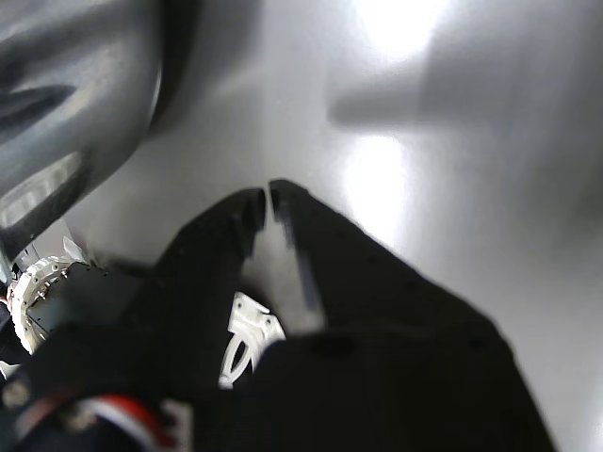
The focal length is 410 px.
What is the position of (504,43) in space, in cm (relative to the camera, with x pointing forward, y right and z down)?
(8.8, 5.8, -5.0)

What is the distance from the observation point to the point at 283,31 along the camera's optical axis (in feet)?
0.404

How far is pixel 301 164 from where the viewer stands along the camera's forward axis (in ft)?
0.503

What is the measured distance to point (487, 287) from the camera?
135 millimetres

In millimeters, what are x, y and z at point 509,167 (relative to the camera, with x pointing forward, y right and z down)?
(108, 66, -19)

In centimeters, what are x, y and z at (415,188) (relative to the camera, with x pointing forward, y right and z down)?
(13.2, 4.2, -1.4)

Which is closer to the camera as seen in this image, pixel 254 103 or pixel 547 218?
pixel 547 218

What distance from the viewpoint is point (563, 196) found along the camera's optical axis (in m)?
0.100

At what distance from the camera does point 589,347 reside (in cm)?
11.9

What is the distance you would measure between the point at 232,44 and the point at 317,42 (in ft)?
0.116

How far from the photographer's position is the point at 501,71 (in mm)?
93

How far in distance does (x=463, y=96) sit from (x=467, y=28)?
0.070ft

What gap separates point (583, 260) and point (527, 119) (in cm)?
5.3

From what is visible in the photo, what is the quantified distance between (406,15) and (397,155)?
48 millimetres

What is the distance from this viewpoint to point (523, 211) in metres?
0.112

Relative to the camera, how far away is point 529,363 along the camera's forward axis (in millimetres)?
141

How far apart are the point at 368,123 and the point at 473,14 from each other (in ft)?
0.173

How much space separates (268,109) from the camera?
0.146 meters

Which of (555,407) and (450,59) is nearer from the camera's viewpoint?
(450,59)

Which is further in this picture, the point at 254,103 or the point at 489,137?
the point at 254,103

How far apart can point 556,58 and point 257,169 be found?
12.4 cm
